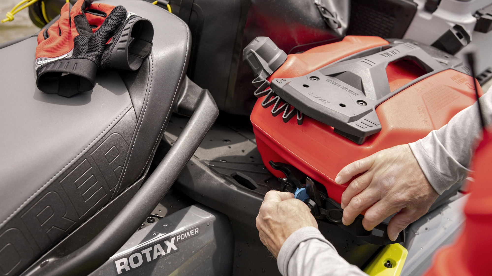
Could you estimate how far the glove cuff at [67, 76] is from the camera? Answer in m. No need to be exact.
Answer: around 0.70 m
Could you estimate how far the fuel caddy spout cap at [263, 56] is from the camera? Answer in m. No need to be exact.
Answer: around 0.84 m
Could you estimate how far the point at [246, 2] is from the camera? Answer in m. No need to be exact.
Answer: around 0.90 m
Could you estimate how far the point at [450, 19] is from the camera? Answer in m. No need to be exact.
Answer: around 1.04 m
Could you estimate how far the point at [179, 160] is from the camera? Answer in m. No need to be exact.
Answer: around 0.75 m
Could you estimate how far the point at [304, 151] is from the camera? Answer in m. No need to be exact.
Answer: around 0.77 m
